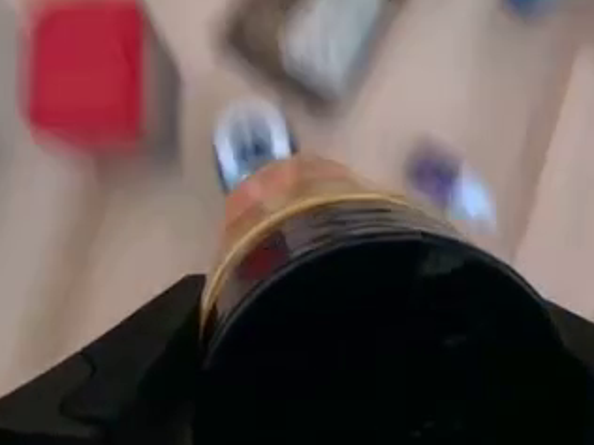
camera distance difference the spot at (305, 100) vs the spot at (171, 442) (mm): 240
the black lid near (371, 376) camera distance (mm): 77
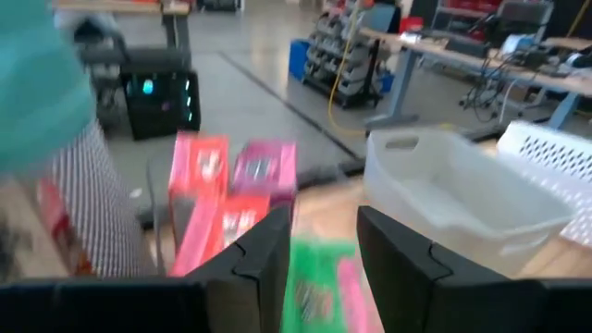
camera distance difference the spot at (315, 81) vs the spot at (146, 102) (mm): 1366
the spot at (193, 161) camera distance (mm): 215
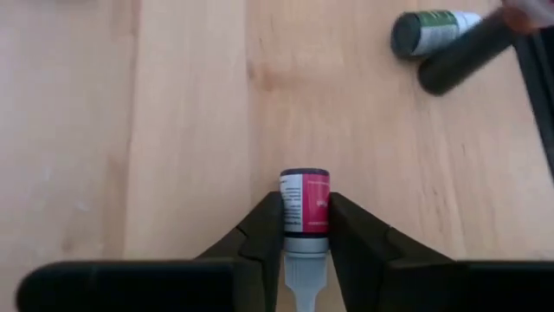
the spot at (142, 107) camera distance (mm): 106
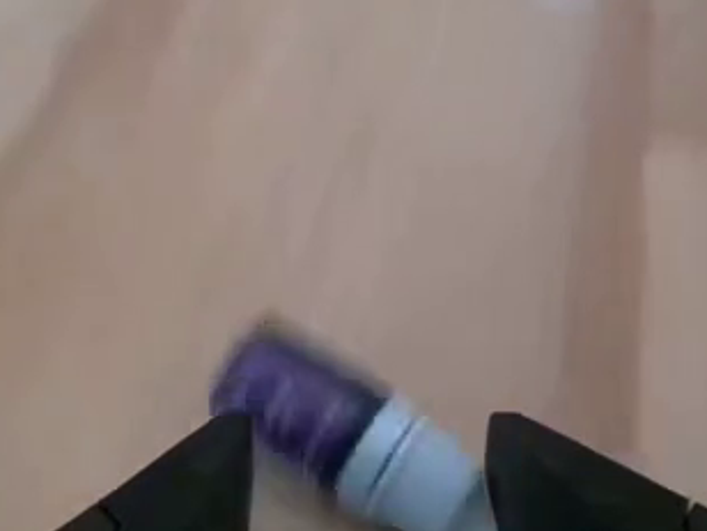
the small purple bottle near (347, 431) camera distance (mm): 114
